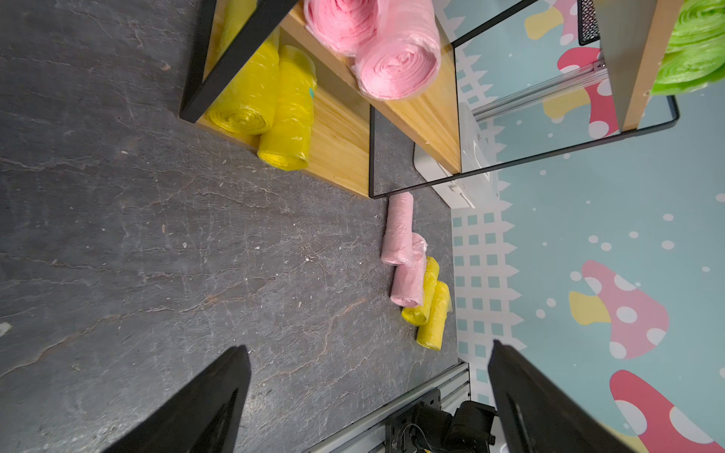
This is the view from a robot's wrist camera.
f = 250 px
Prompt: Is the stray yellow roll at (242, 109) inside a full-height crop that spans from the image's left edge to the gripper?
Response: yes

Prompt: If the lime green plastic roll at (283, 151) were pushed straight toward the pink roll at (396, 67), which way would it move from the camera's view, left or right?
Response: right

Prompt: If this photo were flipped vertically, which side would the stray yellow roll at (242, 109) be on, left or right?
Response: left

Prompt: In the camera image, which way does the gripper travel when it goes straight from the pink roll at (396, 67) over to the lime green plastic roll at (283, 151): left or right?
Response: left

